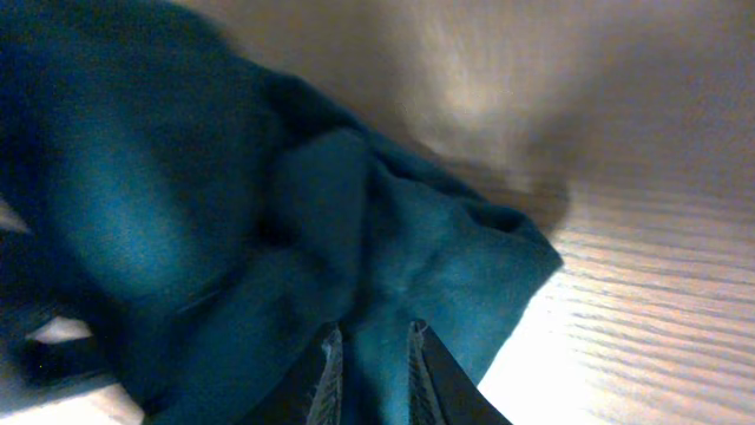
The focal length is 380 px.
Q: Determine whether the black garment @ <240, 223> is within 2 inches of the end-effector fingertips.
(a) No
(b) Yes
A: (a) No
